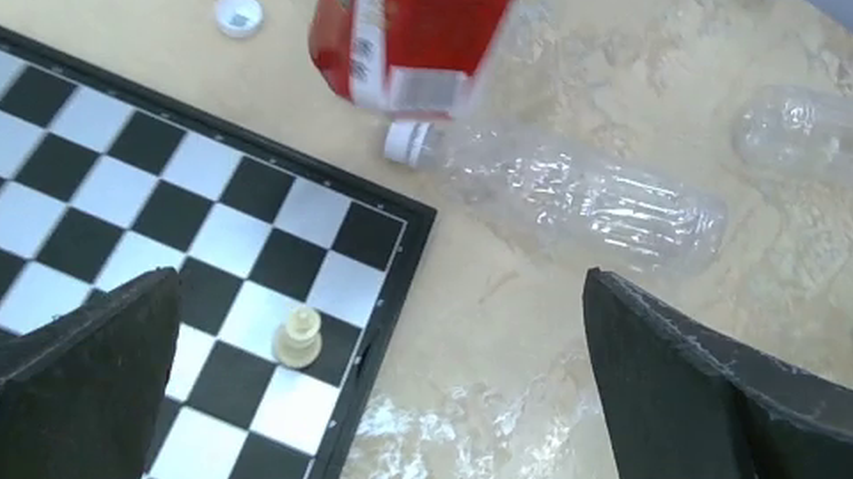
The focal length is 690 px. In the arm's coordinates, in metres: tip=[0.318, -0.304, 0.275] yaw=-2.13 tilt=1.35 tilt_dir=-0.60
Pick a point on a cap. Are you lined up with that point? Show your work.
Cap: pixel (238, 13)
Going straight down, the gripper lands at: (311, 439)
Error right in the picture ~ -0.070 m
Error up in the picture ~ 0.282 m
Picture right, in the arm's axes = (cos(yaw), sin(yaw)) = (cos(-2.13), sin(-2.13)) = (-0.531, -0.848)
Picture up, in the arm's axes = (-sin(yaw), cos(yaw)) = (0.848, -0.531)
Move = error right * picture right + error up * picture up = -0.070 * (-0.531, -0.848) + 0.282 * (0.848, -0.531) = (0.276, -0.090) m
Target = tip + move = (0.318, -0.304) + (0.276, -0.090) = (0.594, -0.394) m
Length of the move = sqrt(0.276**2 + (-0.090)**2) = 0.290 m
Lined up (within 0.02 m)? 0.290 >= 0.02, so no
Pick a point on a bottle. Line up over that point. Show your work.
Bottle: pixel (534, 181)
Going straight down, the gripper lands at: (311, 439)
Error right in the picture ~ 0.140 m
Error up in the picture ~ 0.170 m
Picture right, in the arm's axes = (cos(yaw), sin(yaw)) = (cos(-2.13), sin(-2.13)) = (-0.531, -0.848)
Picture up, in the arm's axes = (-sin(yaw), cos(yaw)) = (0.848, -0.531)
Move = error right * picture right + error up * picture up = 0.140 * (-0.531, -0.848) + 0.170 * (0.848, -0.531) = (0.070, -0.209) m
Target = tip + move = (0.318, -0.304) + (0.070, -0.209) = (0.388, -0.513) m
Length of the move = sqrt(0.070**2 + (-0.209)**2) = 0.220 m
Lined up already (within 0.02 m)? 0.220 >= 0.02, so no
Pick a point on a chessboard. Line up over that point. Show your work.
Chessboard: pixel (22, 178)
Going straight down, the gripper lands at: (311, 439)
Error right in the picture ~ -0.170 m
Error up in the picture ~ 0.131 m
Picture right, in the arm's axes = (cos(yaw), sin(yaw)) = (cos(-2.13), sin(-2.13)) = (-0.531, -0.848)
Picture up, in the arm's axes = (-sin(yaw), cos(yaw)) = (0.848, -0.531)
Move = error right * picture right + error up * picture up = -0.170 * (-0.531, -0.848) + 0.131 * (0.848, -0.531) = (0.201, 0.075) m
Target = tip + move = (0.318, -0.304) + (0.201, 0.075) = (0.519, -0.229) m
Length of the move = sqrt(0.201**2 + 0.075**2) = 0.215 m
Lined up already (within 0.02 m)? 0.215 >= 0.02, so no
